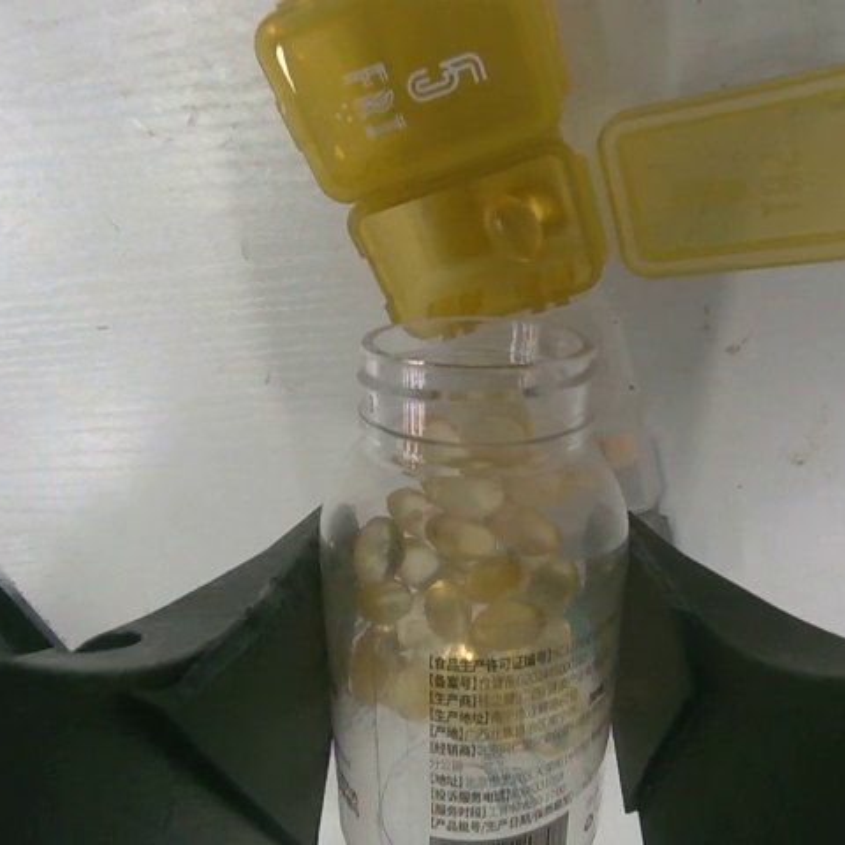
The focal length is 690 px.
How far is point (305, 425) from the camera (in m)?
0.171
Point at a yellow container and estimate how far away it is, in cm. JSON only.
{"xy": [421, 104], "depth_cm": 10.1}
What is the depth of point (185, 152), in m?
0.129
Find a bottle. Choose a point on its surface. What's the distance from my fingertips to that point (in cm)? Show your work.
Where the fingertips would meet: pixel (475, 508), depth ≈ 14.9 cm
Bottle: pixel (476, 518), depth ≈ 9.7 cm
Forward = object depth − fingertip depth = 9.7 − 14.9 = -5.2 cm
Right of the fingertips ≈ 0.1 cm
Down from the fingertips ≈ -0.5 cm
Distance = √(forward² + right² + down²) = √((-5.2)² + 0.1² + (-0.5)²) = 5.2 cm
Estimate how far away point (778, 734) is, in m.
0.057
